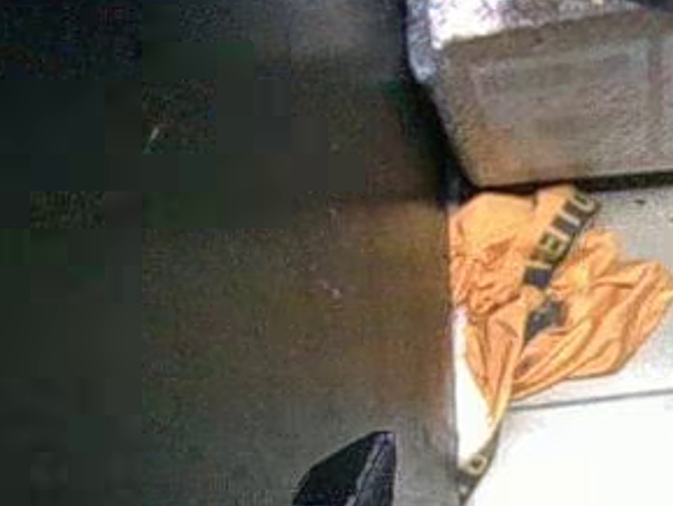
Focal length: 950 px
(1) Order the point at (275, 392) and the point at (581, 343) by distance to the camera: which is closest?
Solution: the point at (275, 392)
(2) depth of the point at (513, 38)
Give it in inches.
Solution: 19.0 inches
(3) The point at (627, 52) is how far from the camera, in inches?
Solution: 19.6 inches
